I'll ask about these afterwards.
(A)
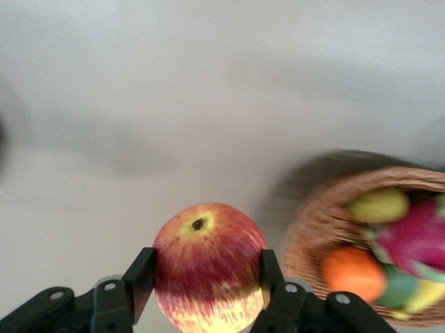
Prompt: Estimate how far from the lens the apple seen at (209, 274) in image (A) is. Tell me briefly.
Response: Maybe 127 mm.

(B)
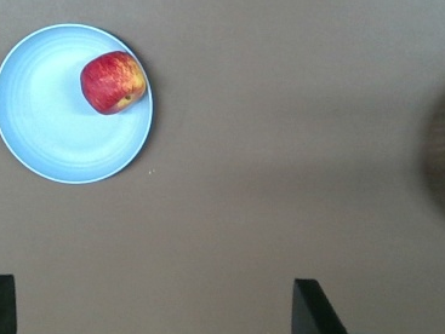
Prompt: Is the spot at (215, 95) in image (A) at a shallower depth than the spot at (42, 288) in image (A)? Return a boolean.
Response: true

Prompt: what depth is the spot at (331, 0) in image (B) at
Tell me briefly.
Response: That's 566 mm.

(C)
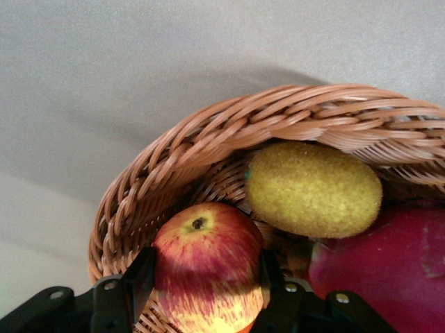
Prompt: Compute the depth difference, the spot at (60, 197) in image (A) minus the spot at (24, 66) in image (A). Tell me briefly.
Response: by 72 mm

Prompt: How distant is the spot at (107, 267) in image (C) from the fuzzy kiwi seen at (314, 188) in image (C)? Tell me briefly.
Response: roughly 122 mm

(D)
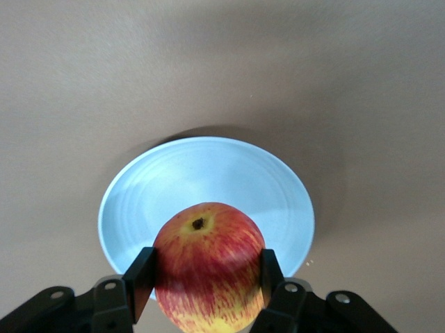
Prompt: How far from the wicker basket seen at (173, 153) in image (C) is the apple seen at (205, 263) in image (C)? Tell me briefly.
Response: Best guess: 58 mm.

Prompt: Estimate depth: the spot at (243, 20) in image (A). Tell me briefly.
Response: It's roughly 281 mm from the lens.

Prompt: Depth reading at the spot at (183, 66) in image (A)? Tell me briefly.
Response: It's roughly 299 mm from the lens.

